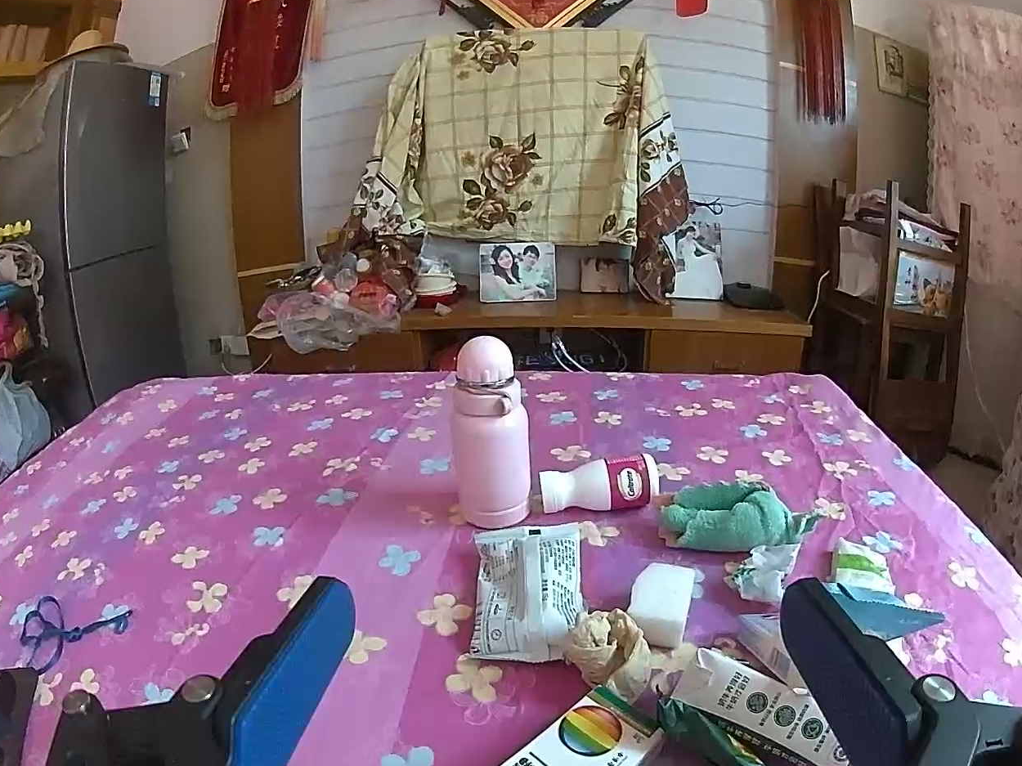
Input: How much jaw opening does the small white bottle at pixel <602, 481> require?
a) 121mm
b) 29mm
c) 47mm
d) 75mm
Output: c
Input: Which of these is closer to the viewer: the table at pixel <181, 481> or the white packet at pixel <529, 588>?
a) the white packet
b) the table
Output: a
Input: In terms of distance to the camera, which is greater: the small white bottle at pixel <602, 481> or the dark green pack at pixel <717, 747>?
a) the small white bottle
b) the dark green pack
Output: a
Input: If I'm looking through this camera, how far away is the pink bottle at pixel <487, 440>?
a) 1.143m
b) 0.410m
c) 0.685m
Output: b
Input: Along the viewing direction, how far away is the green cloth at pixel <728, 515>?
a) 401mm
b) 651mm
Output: a
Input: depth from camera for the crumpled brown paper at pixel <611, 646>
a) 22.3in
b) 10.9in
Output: b
